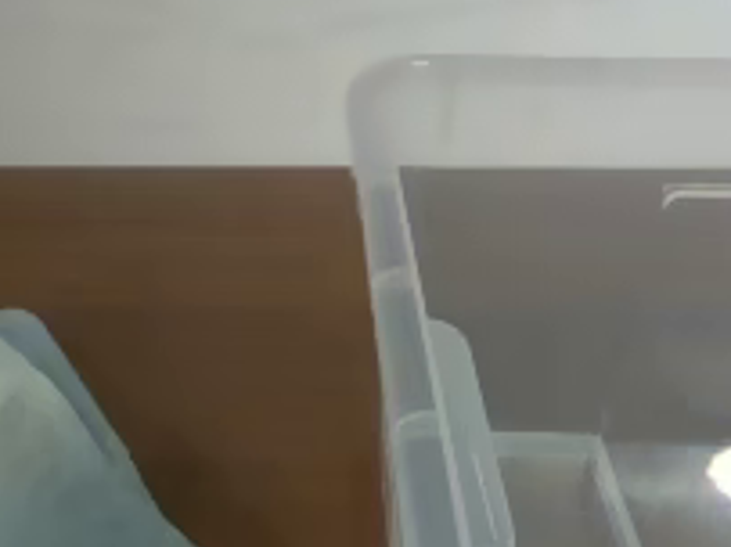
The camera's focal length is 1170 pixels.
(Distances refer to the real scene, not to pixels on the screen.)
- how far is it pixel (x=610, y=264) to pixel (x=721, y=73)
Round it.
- Approximately 7 cm
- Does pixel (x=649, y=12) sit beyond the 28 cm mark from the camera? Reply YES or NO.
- YES
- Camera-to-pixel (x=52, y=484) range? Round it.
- Approximately 30 cm
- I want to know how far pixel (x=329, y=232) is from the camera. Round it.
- Approximately 57 cm
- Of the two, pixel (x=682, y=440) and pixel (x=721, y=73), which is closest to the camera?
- Pixel (x=721, y=73)
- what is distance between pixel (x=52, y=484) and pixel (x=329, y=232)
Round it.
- Approximately 28 cm
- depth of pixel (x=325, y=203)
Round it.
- Approximately 60 cm
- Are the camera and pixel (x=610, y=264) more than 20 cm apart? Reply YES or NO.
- YES
